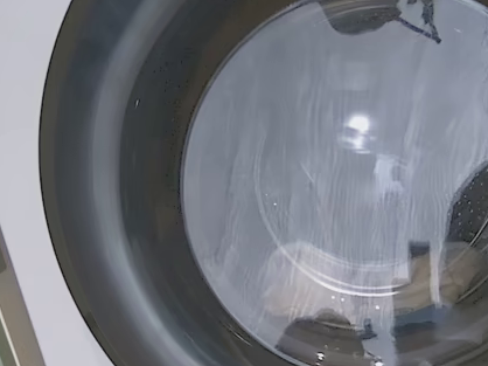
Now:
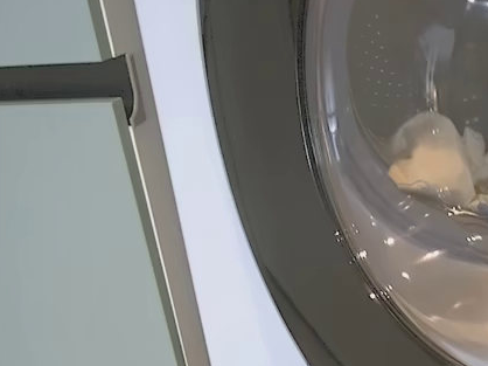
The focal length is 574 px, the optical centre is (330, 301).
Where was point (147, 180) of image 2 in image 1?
[9, 328]
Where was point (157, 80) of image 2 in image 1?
[6, 232]
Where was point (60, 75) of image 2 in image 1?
out of view
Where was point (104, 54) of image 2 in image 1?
out of view
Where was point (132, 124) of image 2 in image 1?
out of view
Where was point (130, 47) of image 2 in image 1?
out of view
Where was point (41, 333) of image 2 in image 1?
out of view
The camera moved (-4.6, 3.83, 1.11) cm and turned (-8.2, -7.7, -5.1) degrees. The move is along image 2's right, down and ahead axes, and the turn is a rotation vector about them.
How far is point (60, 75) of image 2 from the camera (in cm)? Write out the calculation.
Match in image 1: out of view, so can't triangulate
Depth ≈ 48.2 cm
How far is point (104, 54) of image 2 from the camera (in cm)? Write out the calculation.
Match in image 1: out of view, so can't triangulate
Depth ≈ 46.2 cm
